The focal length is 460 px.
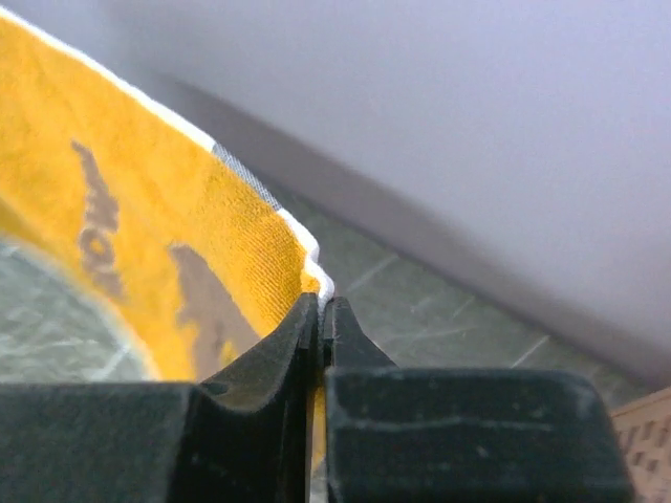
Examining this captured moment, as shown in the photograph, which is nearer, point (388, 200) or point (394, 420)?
point (394, 420)

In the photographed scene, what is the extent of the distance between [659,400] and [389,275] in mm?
226

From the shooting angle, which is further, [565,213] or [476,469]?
[565,213]

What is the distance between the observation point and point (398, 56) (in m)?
0.267

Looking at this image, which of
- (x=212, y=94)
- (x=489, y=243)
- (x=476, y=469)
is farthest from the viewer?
(x=212, y=94)

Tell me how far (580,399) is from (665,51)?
0.685ft

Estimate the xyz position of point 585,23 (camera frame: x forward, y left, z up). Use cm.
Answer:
(19.1, -10.7, 9.8)

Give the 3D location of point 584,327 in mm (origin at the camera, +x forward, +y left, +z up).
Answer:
(358, -199, -61)

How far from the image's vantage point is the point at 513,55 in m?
0.222

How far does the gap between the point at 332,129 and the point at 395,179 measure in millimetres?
65

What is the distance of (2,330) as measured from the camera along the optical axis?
0.437m

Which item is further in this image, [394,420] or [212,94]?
[212,94]

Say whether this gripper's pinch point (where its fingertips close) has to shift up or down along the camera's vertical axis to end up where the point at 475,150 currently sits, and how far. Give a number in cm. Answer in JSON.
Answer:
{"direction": "up", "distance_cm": 8.2}

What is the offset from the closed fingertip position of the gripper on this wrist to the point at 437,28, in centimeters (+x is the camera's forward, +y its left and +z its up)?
(8.8, -5.7, 13.5)

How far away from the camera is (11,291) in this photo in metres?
0.457

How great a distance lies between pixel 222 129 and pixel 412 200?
23.1 cm

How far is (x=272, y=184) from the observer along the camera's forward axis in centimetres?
49.6

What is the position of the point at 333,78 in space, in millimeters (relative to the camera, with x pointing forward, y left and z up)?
(316, 1, 121)

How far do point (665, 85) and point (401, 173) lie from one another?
0.186 metres

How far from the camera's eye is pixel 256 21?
0.322 metres

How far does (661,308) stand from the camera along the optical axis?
0.292m

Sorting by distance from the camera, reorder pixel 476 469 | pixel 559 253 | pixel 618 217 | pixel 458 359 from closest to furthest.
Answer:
1. pixel 476 469
2. pixel 618 217
3. pixel 559 253
4. pixel 458 359

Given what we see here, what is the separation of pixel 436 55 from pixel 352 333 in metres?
0.201

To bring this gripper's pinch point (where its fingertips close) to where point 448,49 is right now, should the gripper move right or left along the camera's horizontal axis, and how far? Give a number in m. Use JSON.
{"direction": "right", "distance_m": 0.064}

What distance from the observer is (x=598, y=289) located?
1.034ft

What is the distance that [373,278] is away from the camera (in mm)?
429

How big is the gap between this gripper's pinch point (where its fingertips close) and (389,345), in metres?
0.260
